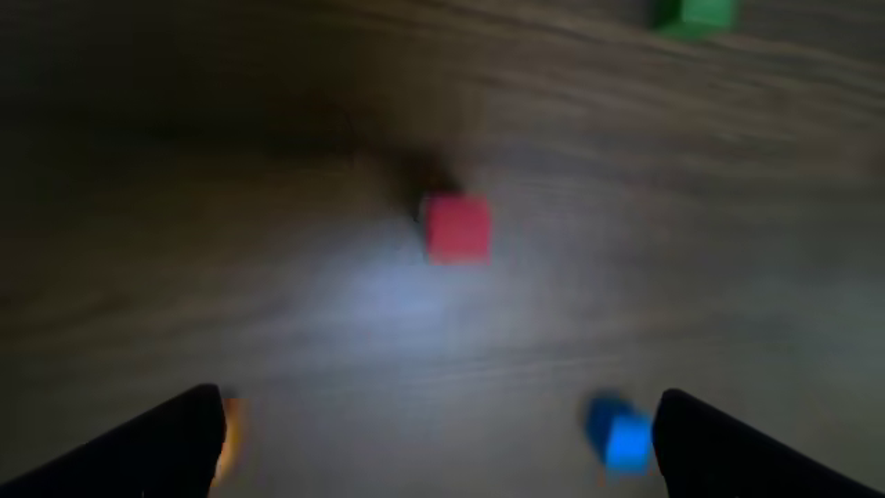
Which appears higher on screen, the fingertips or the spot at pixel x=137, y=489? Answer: the fingertips
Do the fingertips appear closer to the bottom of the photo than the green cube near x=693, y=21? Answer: yes
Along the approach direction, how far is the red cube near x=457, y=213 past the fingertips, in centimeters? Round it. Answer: 11 cm
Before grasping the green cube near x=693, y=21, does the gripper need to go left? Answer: no
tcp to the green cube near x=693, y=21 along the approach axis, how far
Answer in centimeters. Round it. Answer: 18 cm
